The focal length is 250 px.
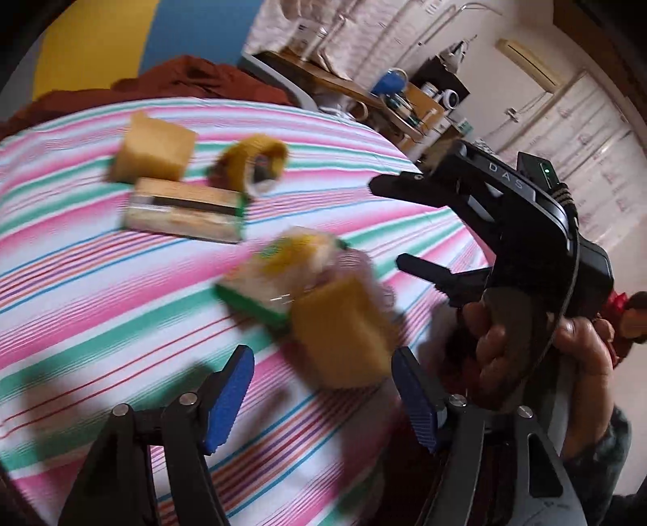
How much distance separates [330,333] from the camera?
14.5cm

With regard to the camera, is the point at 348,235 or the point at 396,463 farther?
the point at 348,235

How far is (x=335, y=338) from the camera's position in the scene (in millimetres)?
144

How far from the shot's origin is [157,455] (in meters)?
0.09

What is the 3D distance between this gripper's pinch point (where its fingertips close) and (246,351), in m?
0.04

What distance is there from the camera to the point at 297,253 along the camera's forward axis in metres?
0.18

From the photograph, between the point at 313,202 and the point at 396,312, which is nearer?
the point at 396,312

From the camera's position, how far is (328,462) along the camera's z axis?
14.0 centimetres

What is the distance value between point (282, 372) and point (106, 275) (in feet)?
0.47

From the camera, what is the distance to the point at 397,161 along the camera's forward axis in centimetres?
55.6

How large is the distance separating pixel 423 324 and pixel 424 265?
0.274 ft

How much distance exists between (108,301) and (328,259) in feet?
0.55

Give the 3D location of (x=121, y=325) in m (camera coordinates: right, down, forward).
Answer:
(-0.126, 0.027, 0.119)

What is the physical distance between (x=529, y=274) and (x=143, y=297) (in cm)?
24.3

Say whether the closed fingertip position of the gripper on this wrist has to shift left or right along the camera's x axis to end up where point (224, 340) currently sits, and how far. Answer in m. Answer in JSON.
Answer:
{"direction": "left", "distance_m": 0.064}

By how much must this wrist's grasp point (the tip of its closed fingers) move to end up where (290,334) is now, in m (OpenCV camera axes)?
(-0.022, 0.003, 0.049)

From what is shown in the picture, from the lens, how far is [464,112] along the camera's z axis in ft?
6.11

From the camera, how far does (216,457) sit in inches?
4.33

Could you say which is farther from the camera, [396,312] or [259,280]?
[396,312]

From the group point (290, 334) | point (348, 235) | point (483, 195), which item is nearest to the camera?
point (483, 195)

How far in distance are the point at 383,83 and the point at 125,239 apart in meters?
1.92

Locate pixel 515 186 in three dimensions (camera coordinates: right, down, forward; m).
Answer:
(0.098, -0.049, 0.089)

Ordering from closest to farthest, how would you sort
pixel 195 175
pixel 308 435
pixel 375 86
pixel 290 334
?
pixel 308 435 < pixel 290 334 < pixel 195 175 < pixel 375 86

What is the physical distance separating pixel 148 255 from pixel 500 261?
0.789ft

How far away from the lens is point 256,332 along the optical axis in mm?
168

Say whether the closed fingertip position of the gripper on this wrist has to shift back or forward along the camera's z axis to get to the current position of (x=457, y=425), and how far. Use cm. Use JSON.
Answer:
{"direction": "back", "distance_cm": 6.9}

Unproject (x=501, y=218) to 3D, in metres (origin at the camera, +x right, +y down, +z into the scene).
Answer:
(0.097, -0.035, 0.105)
